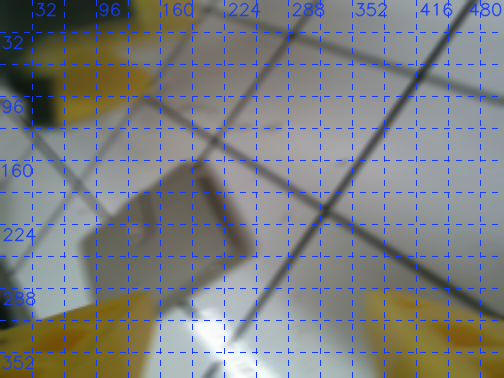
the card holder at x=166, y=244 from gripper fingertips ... 12.0 cm
